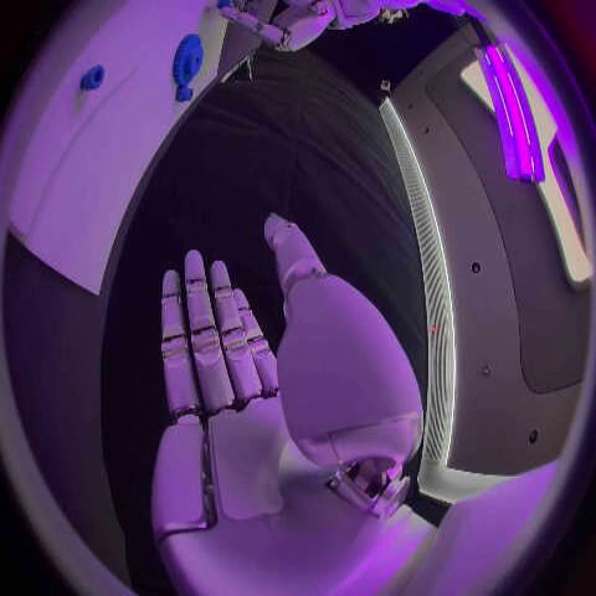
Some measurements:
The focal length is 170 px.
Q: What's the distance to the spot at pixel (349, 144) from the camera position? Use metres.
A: 0.957
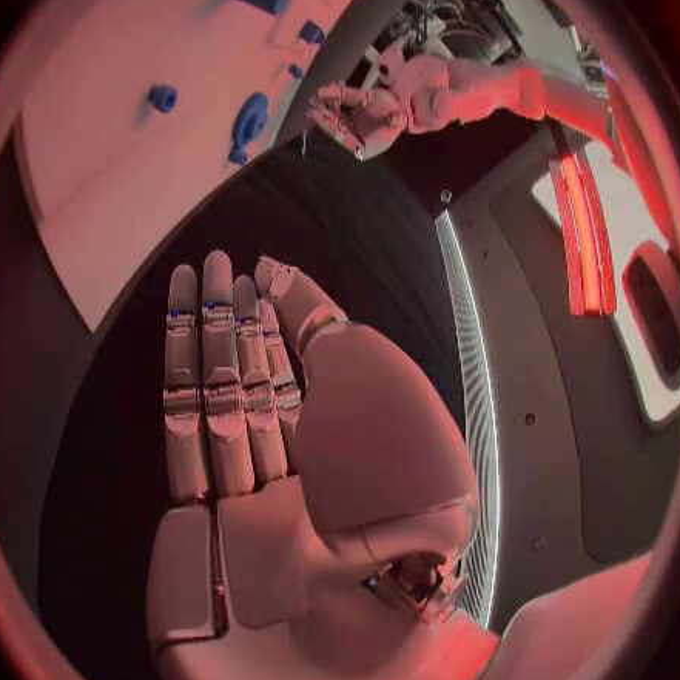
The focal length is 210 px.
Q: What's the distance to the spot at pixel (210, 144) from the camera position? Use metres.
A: 0.148
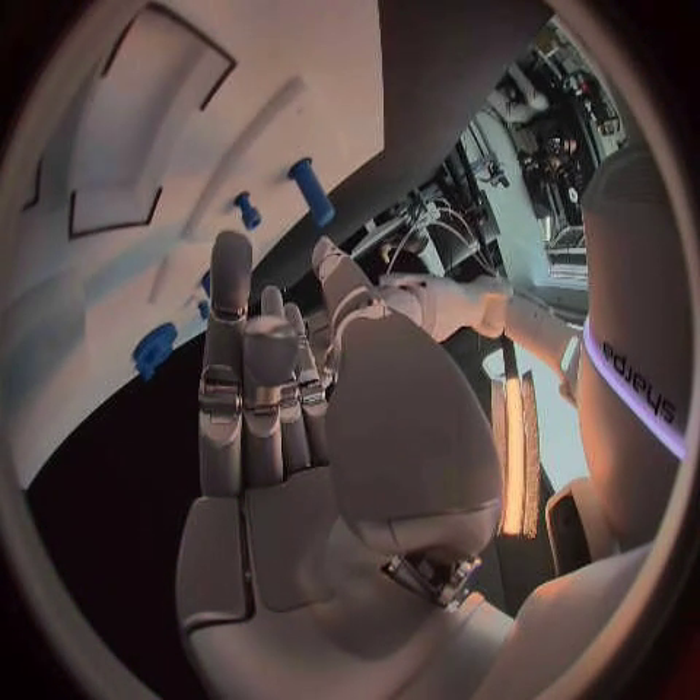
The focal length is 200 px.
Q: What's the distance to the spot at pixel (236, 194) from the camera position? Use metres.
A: 0.105
